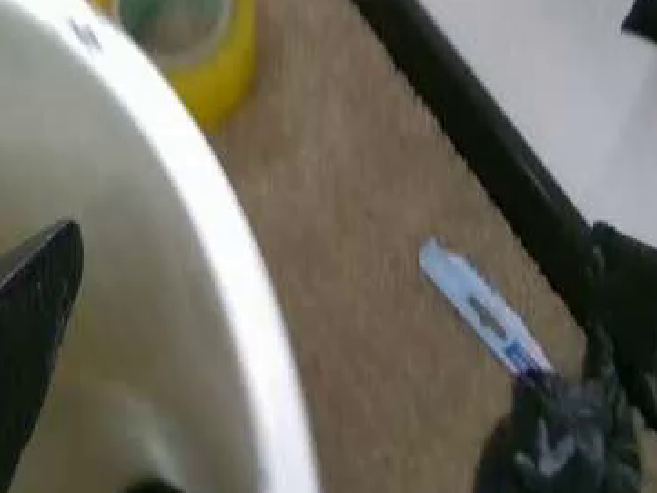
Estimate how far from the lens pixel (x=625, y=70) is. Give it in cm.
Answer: 31.1 cm.
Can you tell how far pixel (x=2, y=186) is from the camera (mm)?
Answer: 175 mm.
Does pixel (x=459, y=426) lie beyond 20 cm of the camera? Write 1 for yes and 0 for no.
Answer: 1
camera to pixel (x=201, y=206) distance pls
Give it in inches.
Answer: 4.7 in.
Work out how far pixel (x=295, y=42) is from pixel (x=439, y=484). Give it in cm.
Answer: 26.3 cm.
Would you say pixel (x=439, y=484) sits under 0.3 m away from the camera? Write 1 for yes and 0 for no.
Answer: 0
